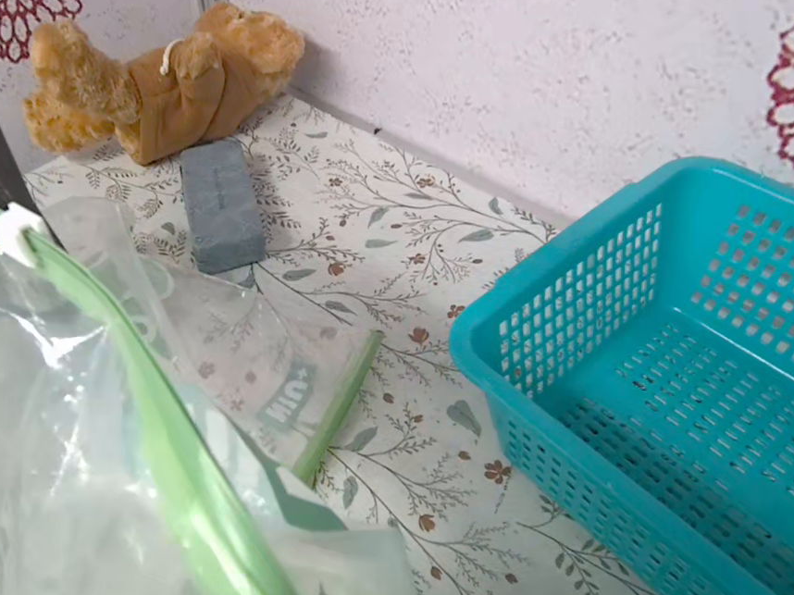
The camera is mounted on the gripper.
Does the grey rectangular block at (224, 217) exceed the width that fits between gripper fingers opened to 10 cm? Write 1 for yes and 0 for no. 0
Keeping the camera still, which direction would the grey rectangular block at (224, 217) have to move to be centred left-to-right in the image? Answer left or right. right
